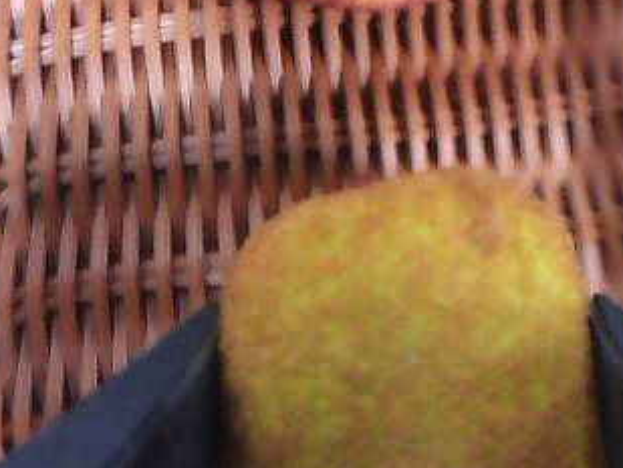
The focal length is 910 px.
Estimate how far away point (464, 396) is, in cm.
10.1
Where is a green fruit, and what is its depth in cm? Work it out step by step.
Position in the image: (416, 442)
Opposite edges: (226, 379), (591, 379)
Apparent size = 591 - 226 = 365 px
True size ≈ 4.1 cm
Depth = focal length × true size / apparent size = 910 × 4.1 / 365 = 10.2 cm
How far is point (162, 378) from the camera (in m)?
0.099
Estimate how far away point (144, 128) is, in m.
0.161
